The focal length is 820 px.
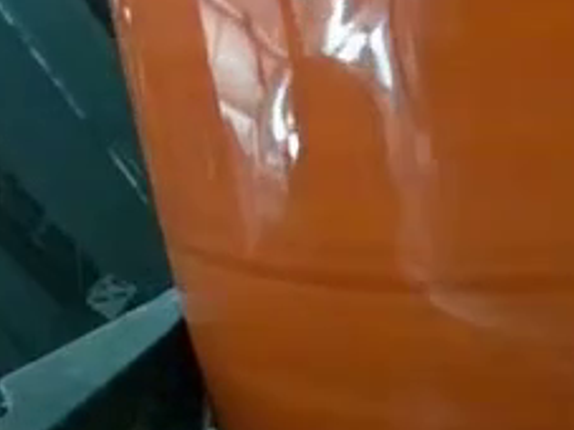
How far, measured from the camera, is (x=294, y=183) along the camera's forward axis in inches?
2.66

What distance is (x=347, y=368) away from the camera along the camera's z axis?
0.072m

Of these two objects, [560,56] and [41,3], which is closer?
[560,56]

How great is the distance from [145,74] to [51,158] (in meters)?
2.770

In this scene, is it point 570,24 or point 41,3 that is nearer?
point 570,24

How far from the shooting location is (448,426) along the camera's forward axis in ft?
0.227

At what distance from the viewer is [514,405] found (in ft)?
0.218

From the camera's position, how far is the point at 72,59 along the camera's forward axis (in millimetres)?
2904

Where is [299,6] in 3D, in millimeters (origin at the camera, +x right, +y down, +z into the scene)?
(1, -16, 62)

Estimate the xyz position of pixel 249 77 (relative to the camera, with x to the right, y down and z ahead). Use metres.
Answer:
(-0.003, -0.011, 0.066)

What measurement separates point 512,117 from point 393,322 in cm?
2.0

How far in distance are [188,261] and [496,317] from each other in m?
0.031

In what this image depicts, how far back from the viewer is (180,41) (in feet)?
0.229

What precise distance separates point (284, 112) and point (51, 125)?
111.69 inches

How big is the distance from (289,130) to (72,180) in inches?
109.34

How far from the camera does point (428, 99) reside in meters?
0.060

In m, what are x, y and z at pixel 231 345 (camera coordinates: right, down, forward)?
(-0.005, 0.012, 0.080)

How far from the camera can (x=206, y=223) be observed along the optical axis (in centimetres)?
7.6

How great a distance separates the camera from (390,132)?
0.203 feet
